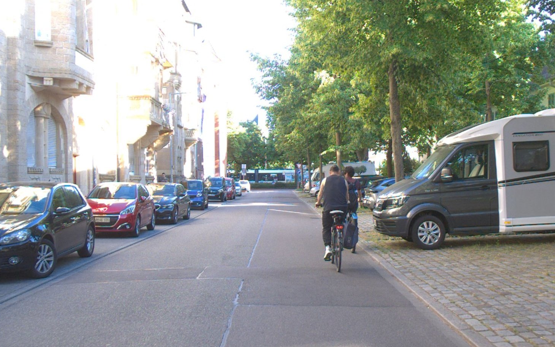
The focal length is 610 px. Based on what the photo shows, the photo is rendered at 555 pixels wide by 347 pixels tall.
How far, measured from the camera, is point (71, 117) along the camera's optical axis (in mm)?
21855

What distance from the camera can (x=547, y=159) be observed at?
41.7 ft

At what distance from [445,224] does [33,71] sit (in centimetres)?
1275

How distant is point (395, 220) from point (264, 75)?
16.4 m

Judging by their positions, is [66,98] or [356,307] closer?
[356,307]

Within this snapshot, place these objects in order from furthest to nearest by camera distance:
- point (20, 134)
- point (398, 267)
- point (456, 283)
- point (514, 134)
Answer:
point (20, 134) → point (514, 134) → point (398, 267) → point (456, 283)

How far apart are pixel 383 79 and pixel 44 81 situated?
10.2m

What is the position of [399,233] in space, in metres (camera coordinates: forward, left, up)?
(12.80, -2.57, -1.20)

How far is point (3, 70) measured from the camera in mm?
17270

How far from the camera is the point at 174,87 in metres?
44.2

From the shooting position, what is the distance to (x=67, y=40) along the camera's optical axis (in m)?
18.7

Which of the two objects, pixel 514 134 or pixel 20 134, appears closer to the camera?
pixel 514 134

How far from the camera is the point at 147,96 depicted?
98.0 ft

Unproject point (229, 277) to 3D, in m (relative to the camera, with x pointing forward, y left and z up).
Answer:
(9.67, 0.76, -1.56)

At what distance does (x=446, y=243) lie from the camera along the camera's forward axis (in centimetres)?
1362

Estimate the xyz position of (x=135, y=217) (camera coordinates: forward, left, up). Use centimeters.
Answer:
(1685, 388, -114)

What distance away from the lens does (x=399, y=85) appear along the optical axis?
16.9 metres

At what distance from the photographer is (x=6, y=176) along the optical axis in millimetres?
17375

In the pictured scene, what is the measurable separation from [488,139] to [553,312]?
6.58 meters

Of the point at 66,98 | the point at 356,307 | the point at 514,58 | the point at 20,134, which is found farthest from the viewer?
the point at 514,58

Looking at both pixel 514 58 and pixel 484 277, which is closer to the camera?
pixel 484 277

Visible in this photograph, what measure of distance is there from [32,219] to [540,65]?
2075 cm

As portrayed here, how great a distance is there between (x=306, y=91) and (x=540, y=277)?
66.2 feet
